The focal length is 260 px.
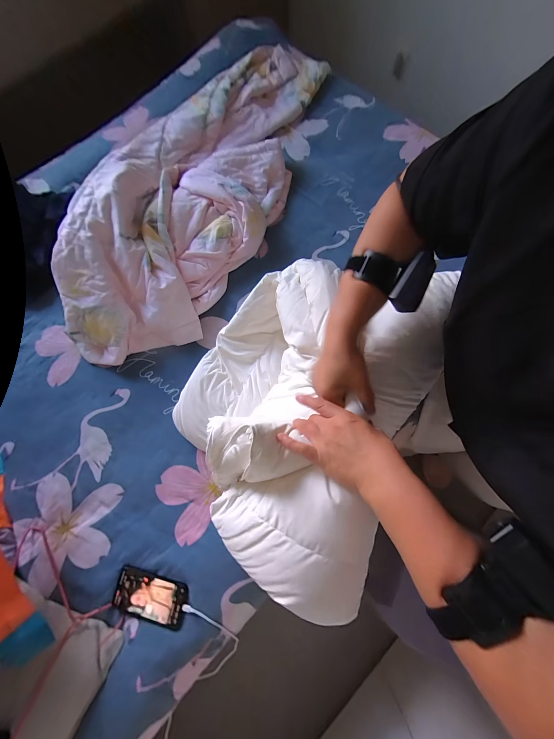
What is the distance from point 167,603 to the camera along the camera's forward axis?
55.6 centimetres

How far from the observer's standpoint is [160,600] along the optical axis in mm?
561

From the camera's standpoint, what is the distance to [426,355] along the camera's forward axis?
390 millimetres

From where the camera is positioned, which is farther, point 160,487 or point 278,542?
point 160,487

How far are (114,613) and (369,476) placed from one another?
2.311 ft

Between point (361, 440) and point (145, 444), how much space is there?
1.967 ft

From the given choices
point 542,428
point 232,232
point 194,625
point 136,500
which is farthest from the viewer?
point 232,232

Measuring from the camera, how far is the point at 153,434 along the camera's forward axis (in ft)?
2.234

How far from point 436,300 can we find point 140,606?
2.823 ft

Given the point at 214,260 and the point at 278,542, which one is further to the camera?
the point at 214,260

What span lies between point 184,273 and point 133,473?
0.558 m

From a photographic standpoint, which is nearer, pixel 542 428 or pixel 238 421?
pixel 542 428

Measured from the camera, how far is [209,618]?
1.780 ft

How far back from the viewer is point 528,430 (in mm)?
238

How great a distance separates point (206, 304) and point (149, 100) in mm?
835

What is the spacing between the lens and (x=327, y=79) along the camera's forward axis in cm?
88.7

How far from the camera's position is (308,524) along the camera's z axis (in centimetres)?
30.2

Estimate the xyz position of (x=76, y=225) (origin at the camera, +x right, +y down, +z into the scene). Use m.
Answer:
(-0.497, -0.358, 0.634)

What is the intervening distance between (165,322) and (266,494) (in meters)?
0.536

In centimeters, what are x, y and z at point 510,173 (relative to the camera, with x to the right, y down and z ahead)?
(15.5, -13.1, 17.0)

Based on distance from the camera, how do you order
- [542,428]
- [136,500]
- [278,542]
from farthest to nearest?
[136,500] > [278,542] > [542,428]

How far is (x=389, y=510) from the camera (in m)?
0.255

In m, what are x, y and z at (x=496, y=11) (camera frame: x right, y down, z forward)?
(0.268, -0.438, 0.313)
